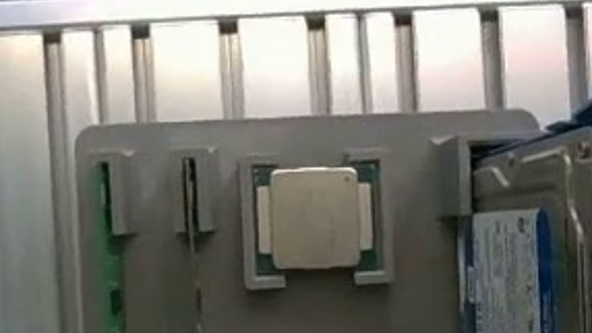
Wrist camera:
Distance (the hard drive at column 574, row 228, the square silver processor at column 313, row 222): 139 mm
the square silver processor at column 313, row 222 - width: 43 mm
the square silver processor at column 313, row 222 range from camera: 351 mm
